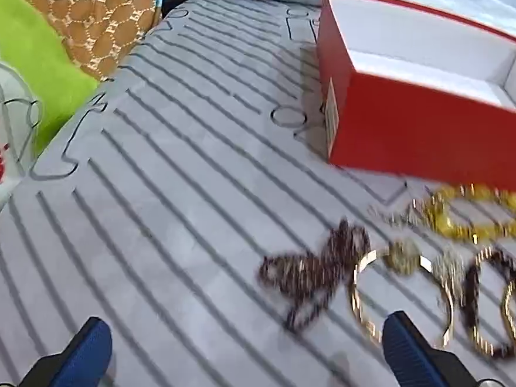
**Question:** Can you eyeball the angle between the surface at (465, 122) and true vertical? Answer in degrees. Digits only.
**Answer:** 2

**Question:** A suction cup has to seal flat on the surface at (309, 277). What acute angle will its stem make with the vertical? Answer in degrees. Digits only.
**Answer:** 3

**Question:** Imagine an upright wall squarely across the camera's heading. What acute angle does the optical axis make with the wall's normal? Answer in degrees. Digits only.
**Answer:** 48

